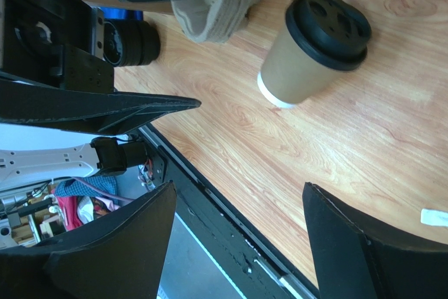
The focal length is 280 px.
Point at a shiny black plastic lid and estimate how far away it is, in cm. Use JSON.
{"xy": [328, 27], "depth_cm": 23.2}
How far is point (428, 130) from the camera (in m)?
0.26
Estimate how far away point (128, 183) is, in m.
0.89
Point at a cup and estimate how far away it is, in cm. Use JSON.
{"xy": [317, 51], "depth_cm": 23.7}
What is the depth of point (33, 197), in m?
0.97
